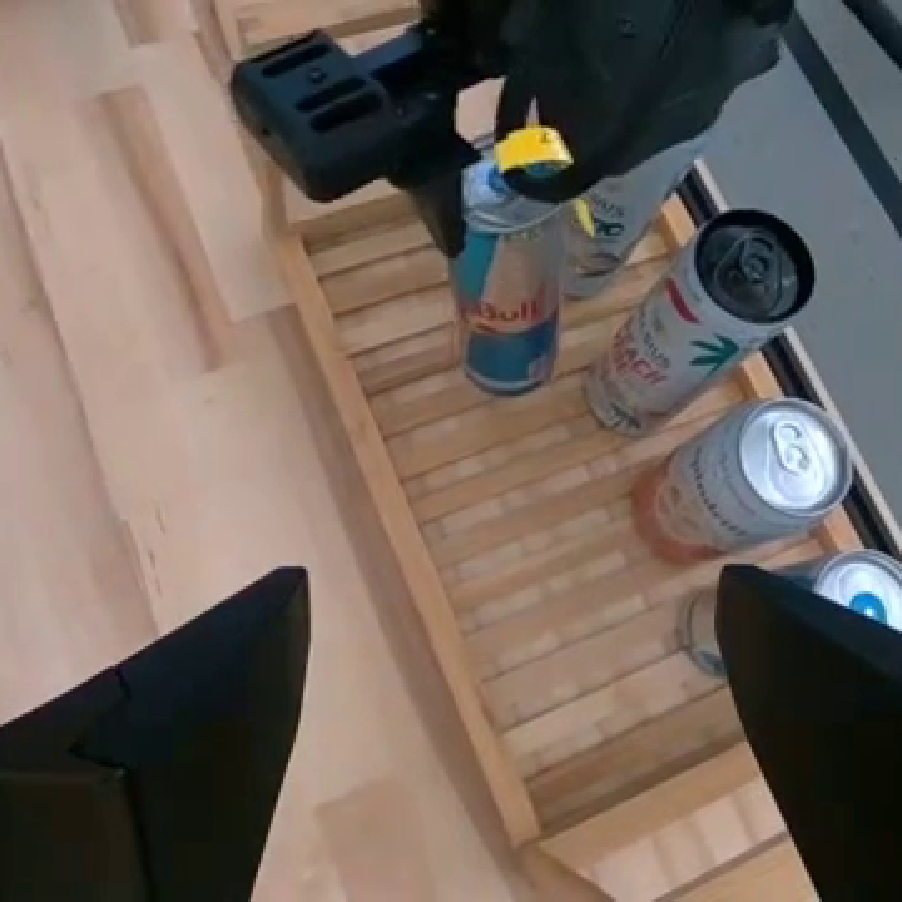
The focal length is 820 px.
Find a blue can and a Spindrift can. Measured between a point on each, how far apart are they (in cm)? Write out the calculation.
Blue can: at (507, 279), depth: about 34.6 cm
Spindrift can: at (717, 309), depth: about 34.3 cm
Gap across the image: about 8.9 cm
Depth gap = 34.6 - 34.3 = 0.3 cm
Total distance = sqrt(gap across the image^2 + depth gap^2) = sqrt(8.9^2 + 0.3^2) = 8.9 cm
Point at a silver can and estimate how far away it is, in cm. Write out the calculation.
Position in the image: (745, 487)
Edges: (724, 420), (757, 543)
Span in pixels = sqrt((757 - 724)^2 + (543 - 420)^2) = 127 px
Real span: about 5.9 cm
Distance from the camera = focal length * real span / span in pixels = 820 * 5.9 / 127 = 38.1 cm
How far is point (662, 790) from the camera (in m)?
0.411
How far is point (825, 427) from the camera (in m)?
0.367
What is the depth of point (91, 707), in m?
0.068
